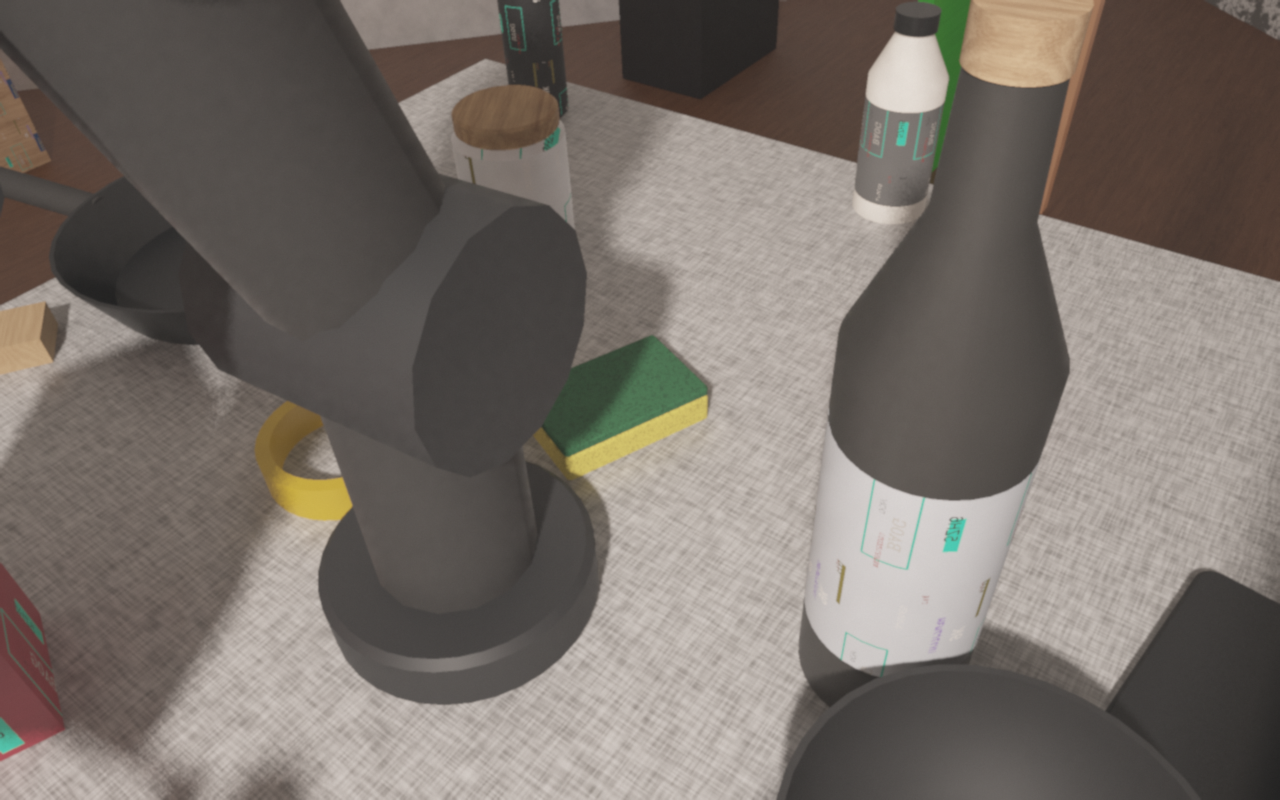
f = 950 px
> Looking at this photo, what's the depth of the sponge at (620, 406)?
54.6 cm
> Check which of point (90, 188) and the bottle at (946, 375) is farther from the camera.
point (90, 188)
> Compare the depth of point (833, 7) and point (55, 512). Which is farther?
point (833, 7)
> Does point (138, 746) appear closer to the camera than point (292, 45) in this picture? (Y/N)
N
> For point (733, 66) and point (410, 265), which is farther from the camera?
point (733, 66)
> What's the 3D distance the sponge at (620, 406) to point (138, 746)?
28.8 cm
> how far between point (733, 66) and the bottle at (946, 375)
290.7 cm
